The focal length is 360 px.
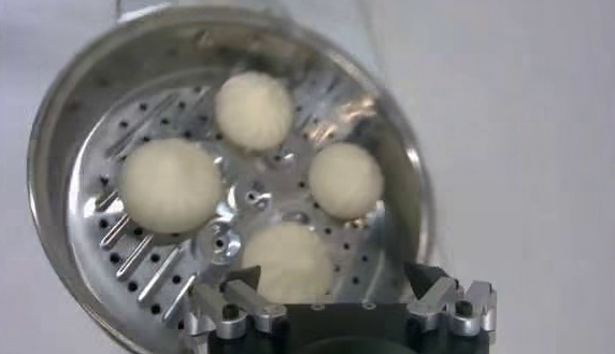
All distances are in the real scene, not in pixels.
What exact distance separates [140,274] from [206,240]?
0.054m

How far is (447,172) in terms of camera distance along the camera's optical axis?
1.786 ft

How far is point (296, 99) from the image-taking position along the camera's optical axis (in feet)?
1.279

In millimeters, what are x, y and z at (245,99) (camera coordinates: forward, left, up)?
(319, 54, 68)

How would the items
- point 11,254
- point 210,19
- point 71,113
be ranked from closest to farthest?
1. point 71,113
2. point 210,19
3. point 11,254

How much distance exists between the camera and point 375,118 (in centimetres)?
33.5

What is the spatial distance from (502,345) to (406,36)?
532 millimetres

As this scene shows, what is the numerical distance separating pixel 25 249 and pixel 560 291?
1.911 feet

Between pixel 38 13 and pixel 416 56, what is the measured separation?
1.889ft

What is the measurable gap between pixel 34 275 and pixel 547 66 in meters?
0.629

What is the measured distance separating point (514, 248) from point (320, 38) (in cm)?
34.8

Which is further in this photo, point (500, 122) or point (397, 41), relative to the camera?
point (397, 41)

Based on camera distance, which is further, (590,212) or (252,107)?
(590,212)

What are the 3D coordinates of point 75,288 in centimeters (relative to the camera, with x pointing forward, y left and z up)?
(20.0, 12.9, -6.3)

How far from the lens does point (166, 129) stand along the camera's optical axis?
0.323 m

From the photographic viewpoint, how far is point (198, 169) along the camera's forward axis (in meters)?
0.275

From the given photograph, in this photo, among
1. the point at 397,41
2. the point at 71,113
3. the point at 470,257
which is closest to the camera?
the point at 71,113

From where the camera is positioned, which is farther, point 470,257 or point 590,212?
point 470,257

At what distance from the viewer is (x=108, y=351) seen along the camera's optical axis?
1.160 feet

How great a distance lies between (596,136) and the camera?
390 mm

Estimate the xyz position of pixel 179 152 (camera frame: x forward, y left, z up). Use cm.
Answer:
(27.1, 9.6, 1.8)

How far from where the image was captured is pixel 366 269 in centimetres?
33.3

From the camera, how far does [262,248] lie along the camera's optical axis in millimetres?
288
